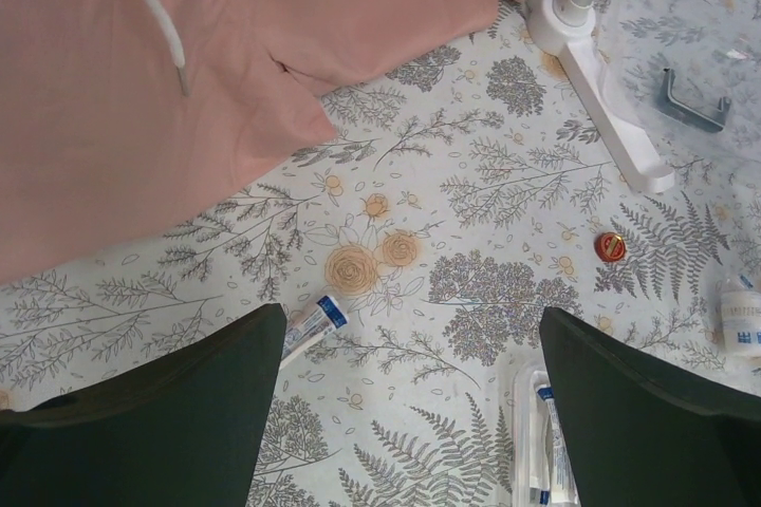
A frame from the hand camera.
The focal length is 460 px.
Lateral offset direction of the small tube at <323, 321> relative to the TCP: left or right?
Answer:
left
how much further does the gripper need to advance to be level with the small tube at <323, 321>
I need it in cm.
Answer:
about 8.9 cm
